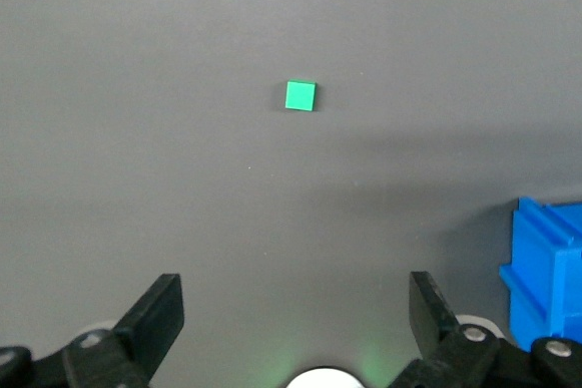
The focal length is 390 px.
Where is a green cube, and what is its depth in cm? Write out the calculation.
Position in the image: (302, 91)
Endpoints: (298, 110), (302, 80)
Span in pixels = sqrt((302 - 298)^2 + (110 - 80)^2) = 30 px
Physical span: about 4.1 cm
Distance from the camera = focal length * physical span / span in pixels = 390 * 4.1 / 30 = 53.3 cm
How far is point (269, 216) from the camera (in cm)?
59.9
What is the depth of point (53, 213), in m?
0.60
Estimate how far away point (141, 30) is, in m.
0.52
